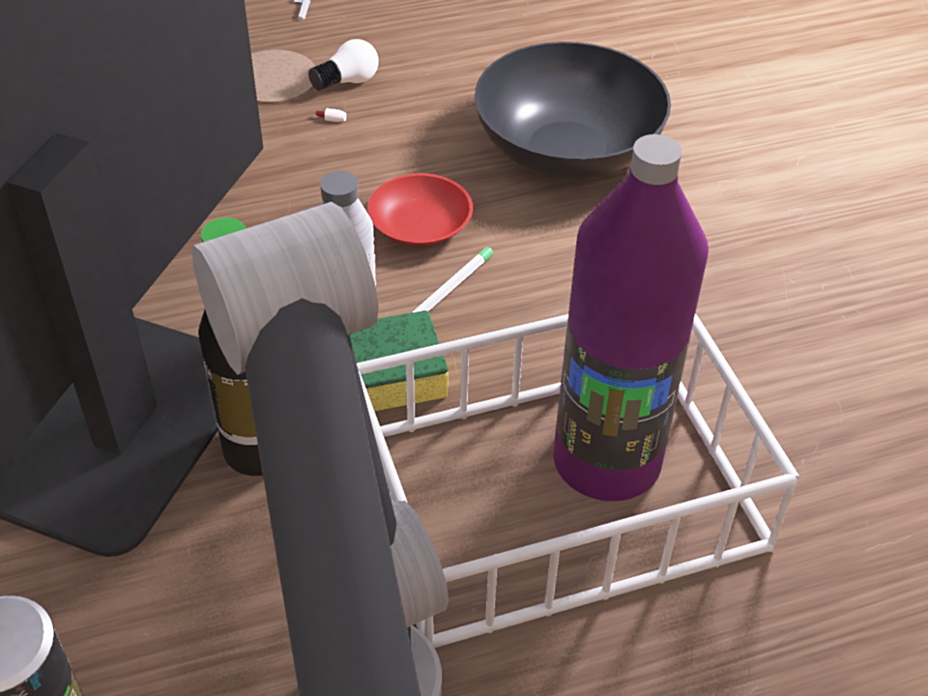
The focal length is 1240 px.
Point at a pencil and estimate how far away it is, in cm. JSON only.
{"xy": [455, 279], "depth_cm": 112.2}
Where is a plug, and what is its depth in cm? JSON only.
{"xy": [333, 115], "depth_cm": 128.5}
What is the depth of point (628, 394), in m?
0.88
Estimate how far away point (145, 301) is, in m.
1.11
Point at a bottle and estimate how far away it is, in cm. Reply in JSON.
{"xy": [628, 328], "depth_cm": 82.7}
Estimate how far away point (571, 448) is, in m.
0.95
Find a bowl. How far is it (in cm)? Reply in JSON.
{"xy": [420, 209], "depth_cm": 119.5}
